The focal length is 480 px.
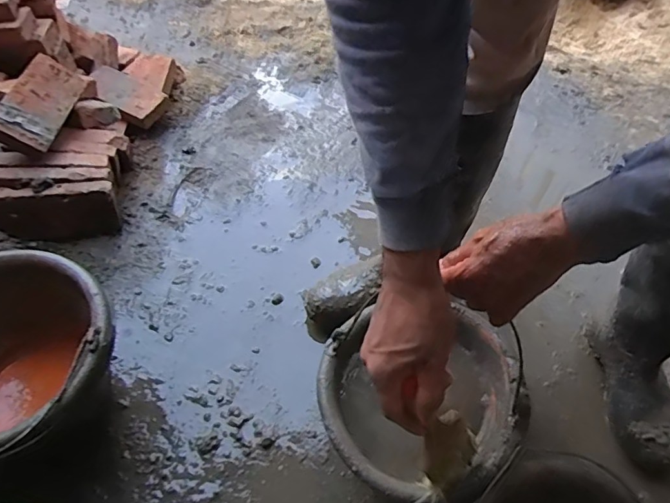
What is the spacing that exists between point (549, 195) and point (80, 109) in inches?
38.89

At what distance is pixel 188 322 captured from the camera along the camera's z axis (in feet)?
2.707

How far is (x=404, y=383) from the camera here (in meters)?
0.402

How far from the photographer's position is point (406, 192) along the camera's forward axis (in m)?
0.369

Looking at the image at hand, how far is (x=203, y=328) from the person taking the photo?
0.820 metres

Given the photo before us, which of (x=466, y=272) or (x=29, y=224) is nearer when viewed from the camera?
(x=466, y=272)

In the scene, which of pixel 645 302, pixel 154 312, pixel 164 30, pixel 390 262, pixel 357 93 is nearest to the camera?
pixel 357 93

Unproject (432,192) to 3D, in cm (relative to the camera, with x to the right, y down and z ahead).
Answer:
(7.7, -4.6, 37.8)

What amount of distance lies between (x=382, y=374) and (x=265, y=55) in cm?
125.7

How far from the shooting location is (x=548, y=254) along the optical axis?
1.411ft

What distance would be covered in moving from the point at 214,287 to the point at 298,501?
392 mm

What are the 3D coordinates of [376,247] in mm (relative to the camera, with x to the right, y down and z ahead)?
(81, -6, 912)

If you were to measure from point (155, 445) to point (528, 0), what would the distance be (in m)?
0.724

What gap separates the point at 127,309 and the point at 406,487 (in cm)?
57.2

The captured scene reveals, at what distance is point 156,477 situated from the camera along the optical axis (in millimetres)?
664

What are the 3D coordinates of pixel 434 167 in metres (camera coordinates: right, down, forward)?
(0.078, -0.064, 0.375)

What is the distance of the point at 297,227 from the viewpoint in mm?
953

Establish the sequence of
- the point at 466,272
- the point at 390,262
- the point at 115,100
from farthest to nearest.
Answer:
the point at 115,100, the point at 466,272, the point at 390,262

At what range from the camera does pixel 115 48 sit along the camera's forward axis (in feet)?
4.181

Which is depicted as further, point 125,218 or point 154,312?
point 125,218

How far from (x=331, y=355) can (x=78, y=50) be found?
1022 mm

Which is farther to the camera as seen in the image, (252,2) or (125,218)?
(252,2)

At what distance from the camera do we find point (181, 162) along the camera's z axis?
109.3 centimetres
